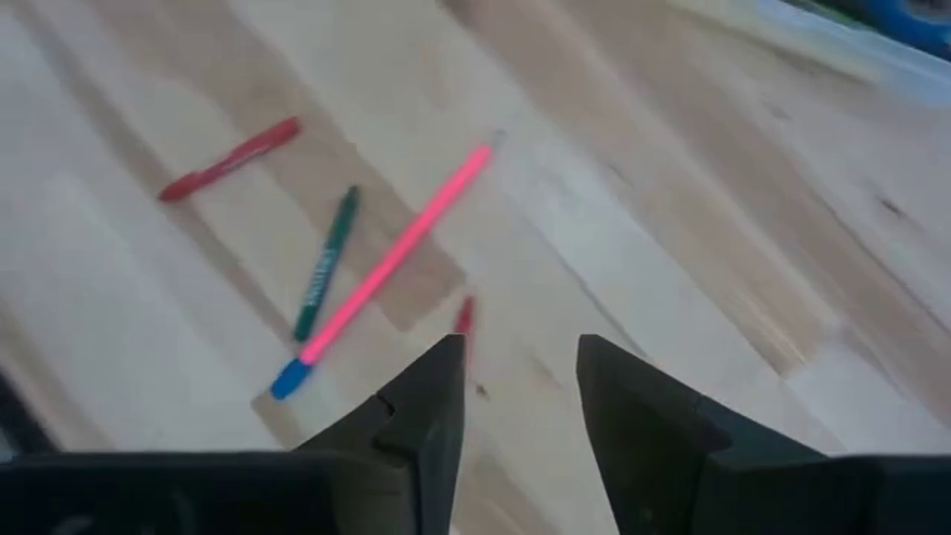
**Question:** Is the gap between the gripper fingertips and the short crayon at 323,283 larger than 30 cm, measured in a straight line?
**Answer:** no

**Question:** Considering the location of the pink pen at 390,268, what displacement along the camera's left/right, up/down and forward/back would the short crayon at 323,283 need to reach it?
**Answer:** 3.6 cm right, then 0.8 cm up, then 0.0 cm back

